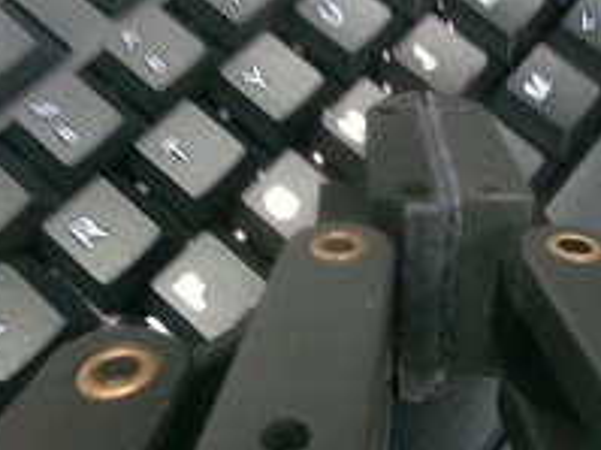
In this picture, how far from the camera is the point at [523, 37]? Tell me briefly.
Approximately 4.7 in.
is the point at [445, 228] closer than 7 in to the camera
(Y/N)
Y.
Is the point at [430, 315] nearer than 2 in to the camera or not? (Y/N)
N.
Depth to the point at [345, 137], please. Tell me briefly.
Its depth is about 4.3 in.
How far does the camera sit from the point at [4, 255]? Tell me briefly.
I'd say 4.2 in.
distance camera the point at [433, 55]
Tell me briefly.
Around 4.5 in.
